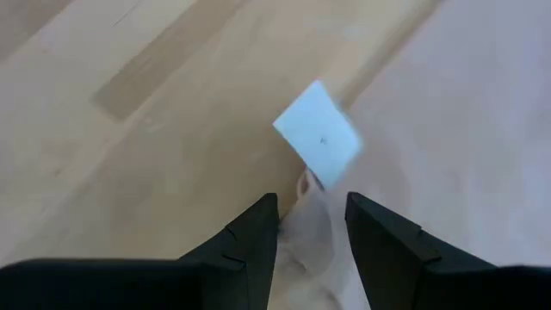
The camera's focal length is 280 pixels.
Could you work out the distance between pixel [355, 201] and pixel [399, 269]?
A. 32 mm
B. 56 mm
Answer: A
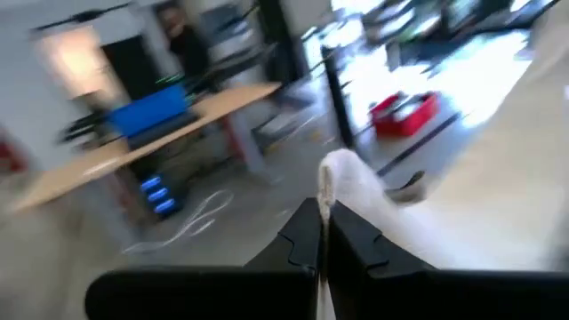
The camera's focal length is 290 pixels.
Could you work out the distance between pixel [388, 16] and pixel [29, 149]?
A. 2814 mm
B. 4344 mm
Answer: B
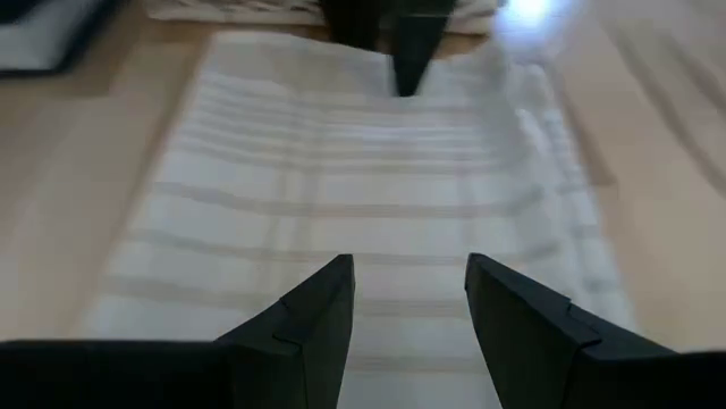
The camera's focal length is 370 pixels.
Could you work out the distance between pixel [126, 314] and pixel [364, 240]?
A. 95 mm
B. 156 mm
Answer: A
